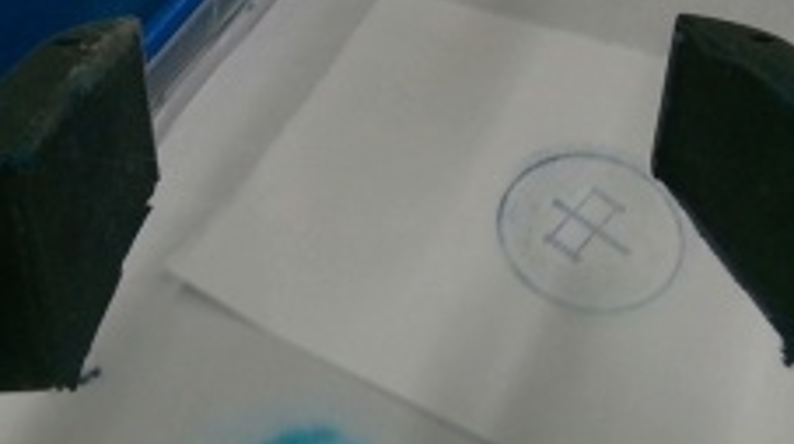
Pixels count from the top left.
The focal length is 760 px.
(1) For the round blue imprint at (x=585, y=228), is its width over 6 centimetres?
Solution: No.
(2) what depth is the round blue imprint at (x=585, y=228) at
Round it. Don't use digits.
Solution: Seventeen centimetres.
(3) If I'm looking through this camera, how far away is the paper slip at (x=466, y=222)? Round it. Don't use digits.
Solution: Seventeen centimetres.
